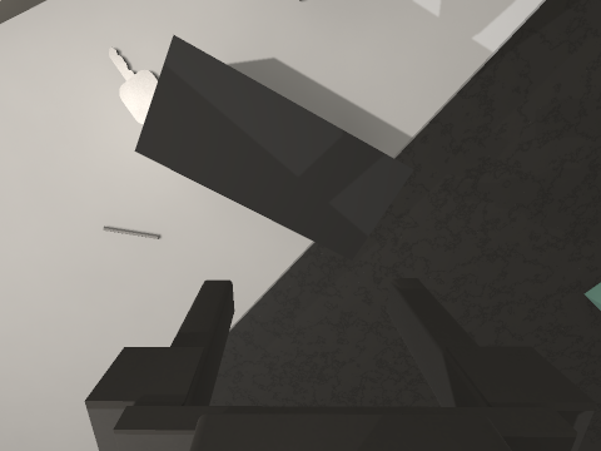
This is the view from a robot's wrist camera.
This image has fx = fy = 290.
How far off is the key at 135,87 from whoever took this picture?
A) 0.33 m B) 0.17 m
B
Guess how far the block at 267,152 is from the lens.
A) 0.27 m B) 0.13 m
B
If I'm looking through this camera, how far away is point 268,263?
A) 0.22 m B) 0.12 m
A
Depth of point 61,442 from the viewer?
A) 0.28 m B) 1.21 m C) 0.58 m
A
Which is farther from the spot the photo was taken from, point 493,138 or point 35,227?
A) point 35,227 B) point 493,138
B
